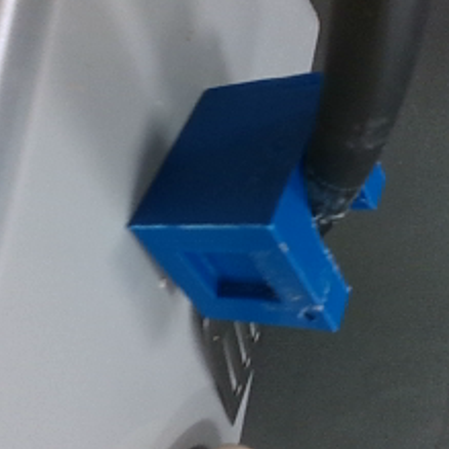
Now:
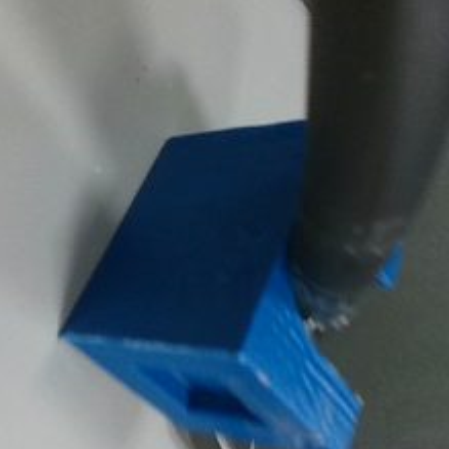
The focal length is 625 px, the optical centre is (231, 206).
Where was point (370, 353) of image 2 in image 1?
[351, 320]
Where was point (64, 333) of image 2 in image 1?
[131, 225]
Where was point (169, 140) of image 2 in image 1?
[206, 90]
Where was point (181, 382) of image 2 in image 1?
[213, 273]
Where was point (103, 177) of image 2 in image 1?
[161, 110]
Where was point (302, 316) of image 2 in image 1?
[311, 212]
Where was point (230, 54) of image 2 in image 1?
[252, 29]
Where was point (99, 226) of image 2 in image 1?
[156, 148]
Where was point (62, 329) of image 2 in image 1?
[129, 222]
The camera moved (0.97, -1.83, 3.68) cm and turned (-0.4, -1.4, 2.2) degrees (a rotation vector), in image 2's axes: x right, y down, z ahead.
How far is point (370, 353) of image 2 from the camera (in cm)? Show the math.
In image 1: (351, 320)
Lens distortion: small
Without the rotation = (351, 320) rotated by (0.4, 1.4, -2.2) degrees = (371, 311)
Disparity in y = 311 − 353 = -42 px
Pixels from centre = 311 − 206 = 105 px
Depth = (focal length × move down − pixels from centre × move ahead) / disparity = (625 × (-1.83) − 105 × 3.68) / (-42) = (-1143.75 − 386.4) / (-42) = -1530.15 / (-42) = 36.4 cm
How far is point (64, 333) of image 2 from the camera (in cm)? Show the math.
In image 1: (131, 225)
Lens distortion: small
Without the rotation = (131, 225) rotated by (0.4, 1.4, -2.2) degrees = (147, 224)
Disparity in y = 224 − 333 = -109 px
Pixels from centre = 224 − 206 = 18 px
Depth = (focal length × move down − pixels from centre × move ahead) / disparity = (625 × (-1.83) − 18 × 3.68) / (-109) = (-1143.75 − 66.24) / (-109) = -1209.99 / (-109) = 11.1 cm
